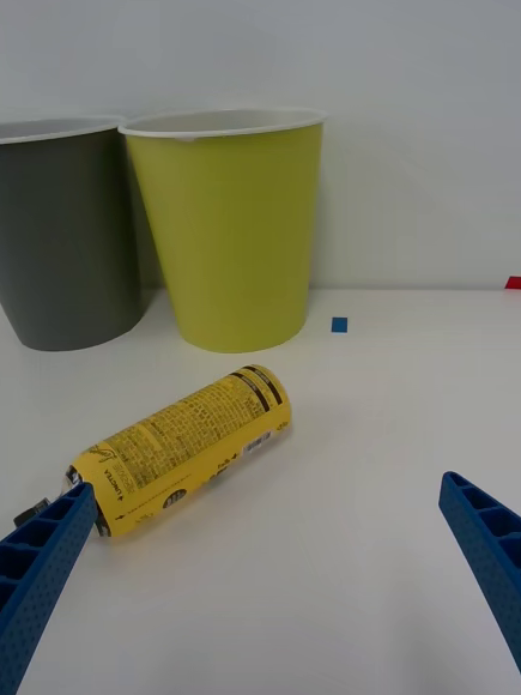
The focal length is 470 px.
Estimate the distance between the camera and the bottle at pixel (187, 448). I need it in inches. Just the number. -> 12.8
How far is the bottle at pixel (187, 448) located from the point at (297, 680) (inches)? Just the number. -> 6.0
Can you see whether the point at (297, 680) or the point at (491, 307) is farther from the camera? -> point at (491, 307)
Could you estimate how far the point at (418, 163) is from the camera (inches)? Just the number. -> 22.5
Give me the range from the camera to the point at (370, 285). I need it in inches. Just the number. -> 26.2
How far off is the point at (7, 7) from the point at (131, 634) (inches)? Just the number. -> 25.2
Estimate depth: the point at (131, 634). I need it in inches. Just the number. -> 10.6
